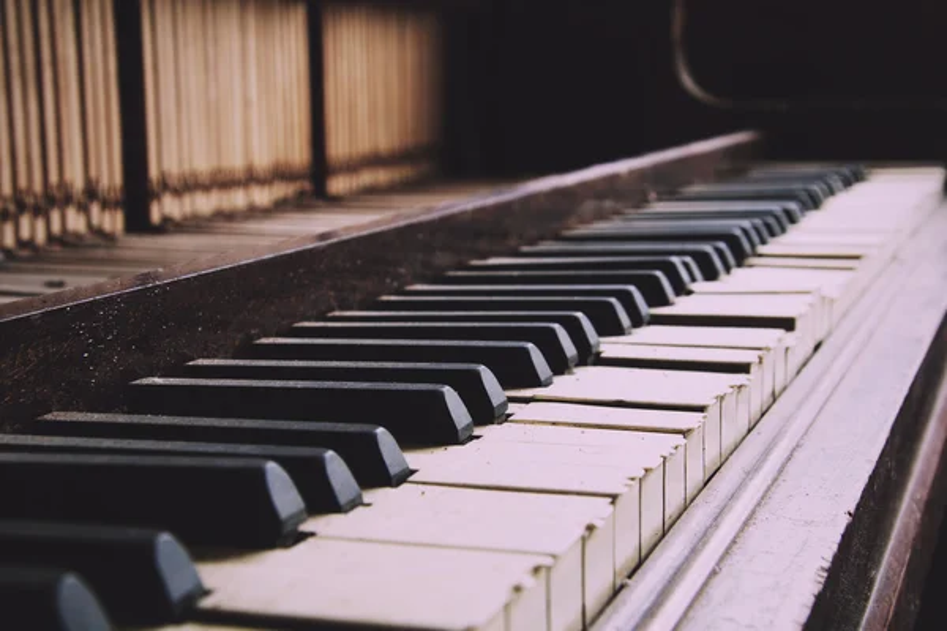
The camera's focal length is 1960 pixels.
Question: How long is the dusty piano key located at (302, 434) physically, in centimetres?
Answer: Around 8.0 cm.

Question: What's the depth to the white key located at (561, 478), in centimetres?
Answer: Around 42.1 cm.

